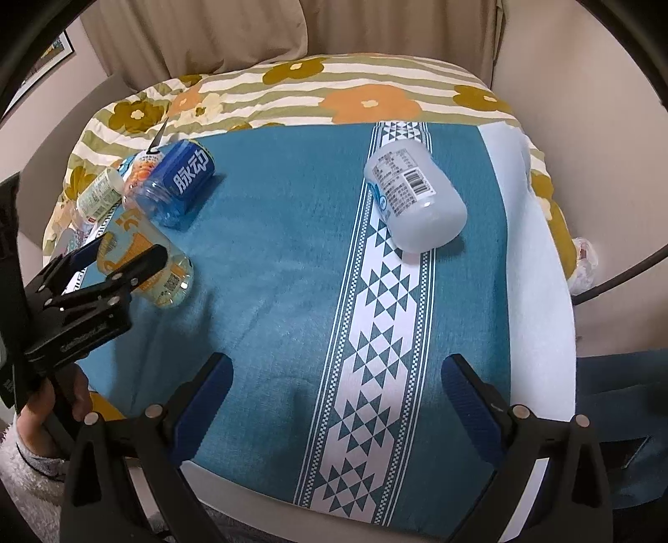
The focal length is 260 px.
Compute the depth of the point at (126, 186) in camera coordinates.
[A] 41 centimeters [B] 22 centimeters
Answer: B
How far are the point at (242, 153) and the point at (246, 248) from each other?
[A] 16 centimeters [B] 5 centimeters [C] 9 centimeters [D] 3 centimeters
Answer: A
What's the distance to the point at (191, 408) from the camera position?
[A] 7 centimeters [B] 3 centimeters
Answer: A
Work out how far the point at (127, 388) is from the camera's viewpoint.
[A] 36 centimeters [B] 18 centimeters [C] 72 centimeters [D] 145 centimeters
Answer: B
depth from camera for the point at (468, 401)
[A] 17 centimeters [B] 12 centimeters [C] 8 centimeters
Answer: C
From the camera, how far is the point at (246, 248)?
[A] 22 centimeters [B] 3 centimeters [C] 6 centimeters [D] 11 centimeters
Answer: A
